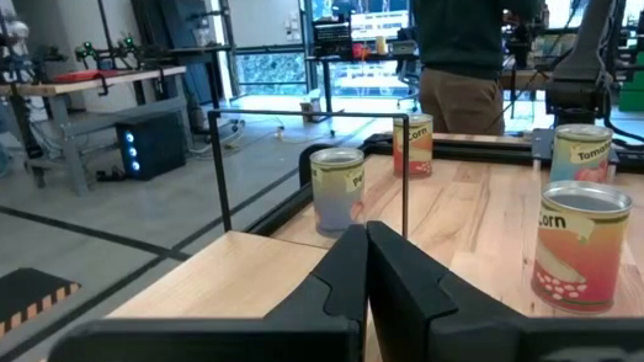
Would the hand remain short of the silver lid located at column 589, row 197 following a 40 cm forward move along its axis? Answer yes or no. Answer: no
